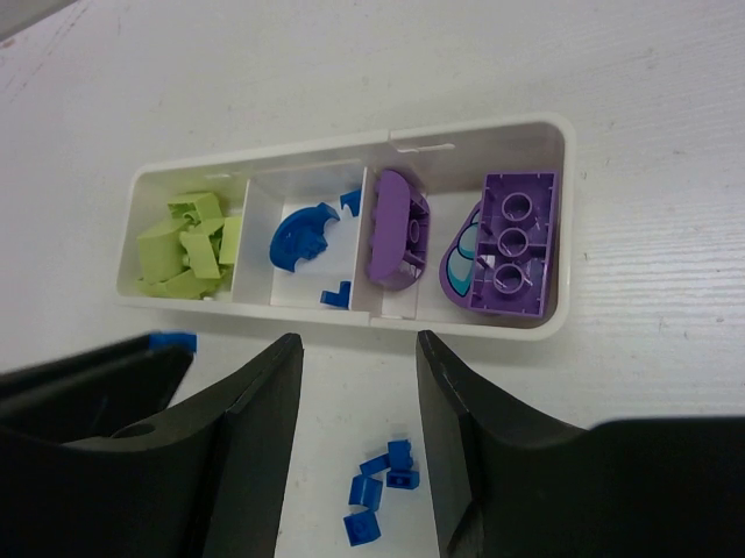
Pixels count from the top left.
Input: the depth at the small blue lego at (363, 529), in cm? Roughly is fine. Digits only.
Output: 26
Input: open gripper how much for the white tray, in cm? Roughly is fine. Digits only.
Output: 10
Input: Give me the range from the camera to the white tray. [cm] Roughly is fine. Digits only.
Output: 30
